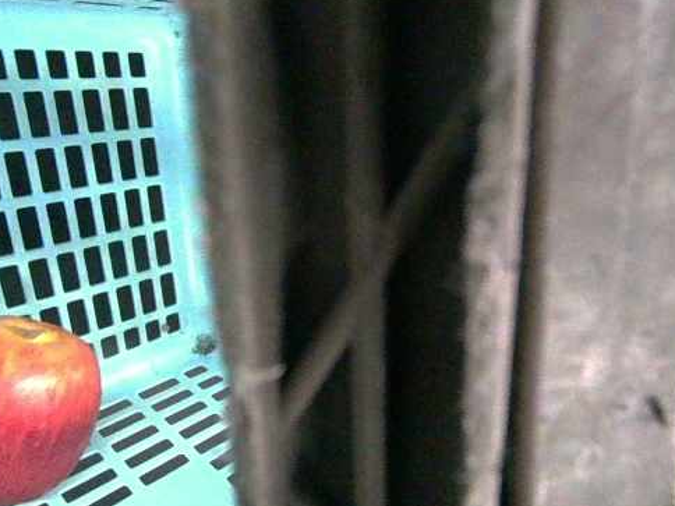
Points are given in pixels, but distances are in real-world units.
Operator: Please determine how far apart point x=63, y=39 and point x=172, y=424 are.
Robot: approx 20.3 cm
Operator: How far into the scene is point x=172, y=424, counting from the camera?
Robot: 31.1 cm.
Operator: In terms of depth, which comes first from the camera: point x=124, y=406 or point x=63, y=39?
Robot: Closer: point x=63, y=39
